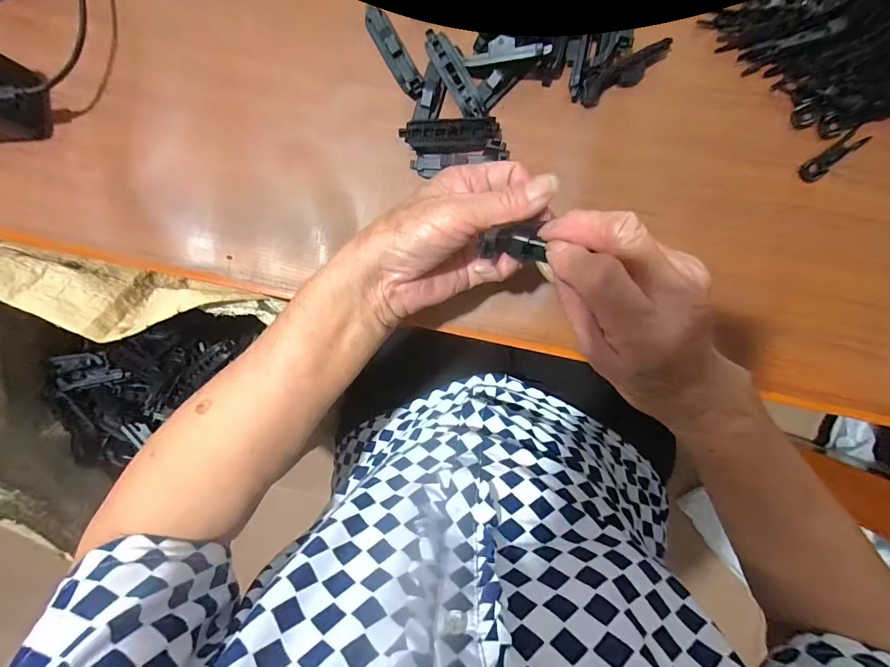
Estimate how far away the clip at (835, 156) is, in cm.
31.1
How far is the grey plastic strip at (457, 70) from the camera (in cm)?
30.3
